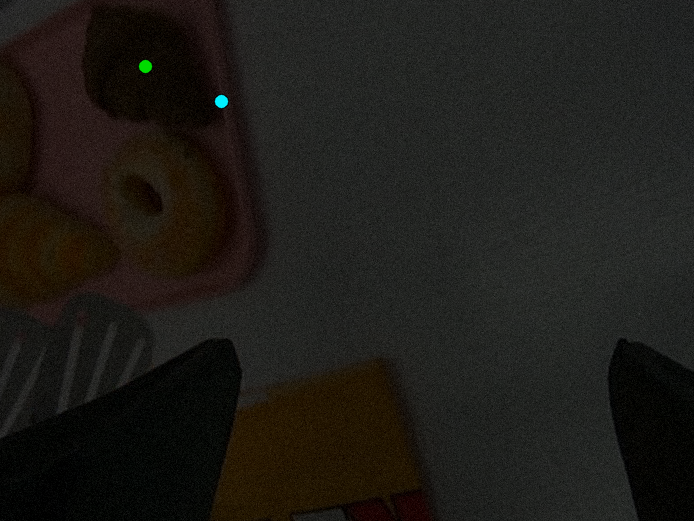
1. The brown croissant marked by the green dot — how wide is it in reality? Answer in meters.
0.070
